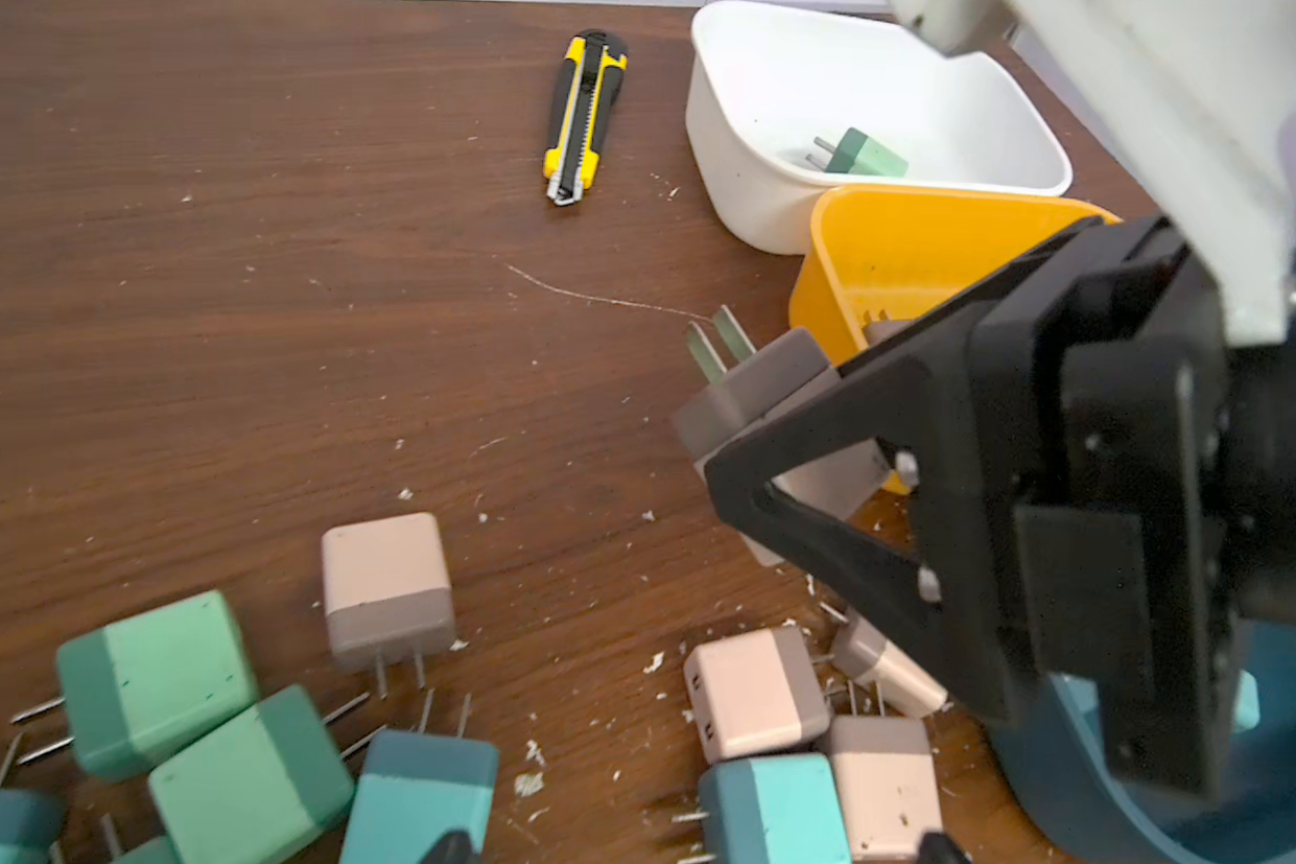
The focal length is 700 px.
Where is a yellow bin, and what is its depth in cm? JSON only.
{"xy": [905, 246], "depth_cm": 42.3}
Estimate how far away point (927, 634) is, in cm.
13.4
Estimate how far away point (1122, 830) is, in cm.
24.3
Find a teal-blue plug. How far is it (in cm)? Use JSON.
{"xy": [431, 776], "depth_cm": 22.4}
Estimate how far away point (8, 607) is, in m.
0.240
